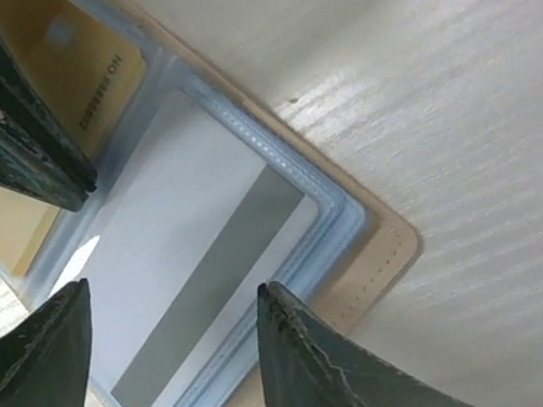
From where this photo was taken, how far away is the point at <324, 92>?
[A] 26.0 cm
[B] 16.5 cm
B
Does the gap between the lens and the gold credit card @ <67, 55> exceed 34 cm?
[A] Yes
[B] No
B
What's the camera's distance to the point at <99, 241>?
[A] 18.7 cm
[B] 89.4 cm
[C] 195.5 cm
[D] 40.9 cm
A
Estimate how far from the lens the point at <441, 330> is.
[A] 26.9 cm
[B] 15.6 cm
B
